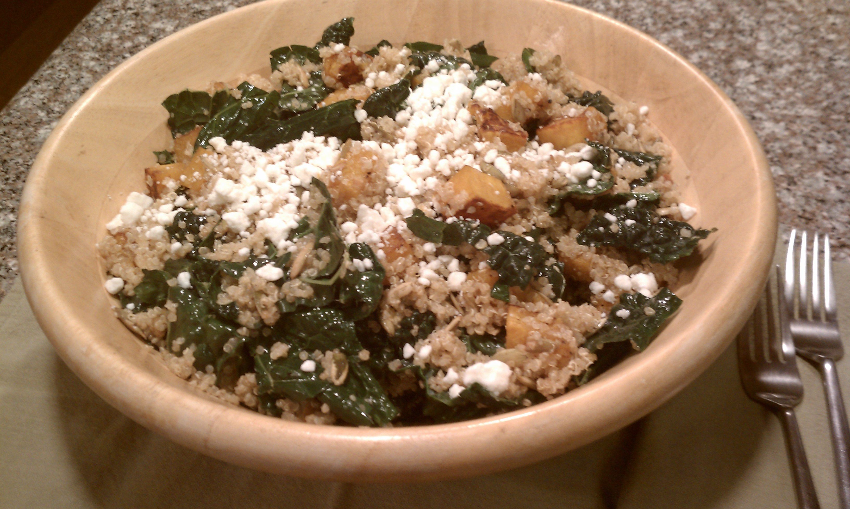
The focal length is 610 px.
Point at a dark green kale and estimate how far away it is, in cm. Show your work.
Position in the image: (500, 256)
Edges: (408, 217), (564, 282)
Apparent size = √((564 − 408)² + (282 − 217)²) = 169 px
Real size ≈ 5.9 cm
Distance = focal length × real size ÷ apparent size = 610 × 5.9 ÷ 169 = 21.3 cm
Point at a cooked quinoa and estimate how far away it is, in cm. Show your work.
Position in the image: (400, 235)
Edges: (99, 248), (706, 231)
Apparent size = √((706 − 99)² + (248 − 231)²) = 607 px
Real size ≈ 21.9 cm
Distance = focal length × real size ÷ apparent size = 610 × 21.9 ÷ 607 = 22.0 cm
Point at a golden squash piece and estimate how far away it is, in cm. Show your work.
Position in the image: (573, 129)
Edges: (538, 139), (606, 120)
Apparent size = √((606 − 538)² + (139 − 120)²) = 71 px
Real size ≈ 2.8 cm
Distance = focal length × real size ÷ apparent size = 610 × 2.8 ÷ 71 = 24.1 cm
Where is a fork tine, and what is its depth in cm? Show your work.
Position in the image: (785, 330)
Edges: (778, 266), (788, 362)
Apparent size = √((788 − 778)² + (362 − 266)²) = 97 px
Real size ≈ 3.8 cm
Distance = focal length × real size ÷ apparent size = 610 × 3.8 ÷ 97 = 23.9 cm
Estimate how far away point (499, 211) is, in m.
0.217
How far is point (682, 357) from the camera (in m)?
0.173
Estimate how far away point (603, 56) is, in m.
0.278
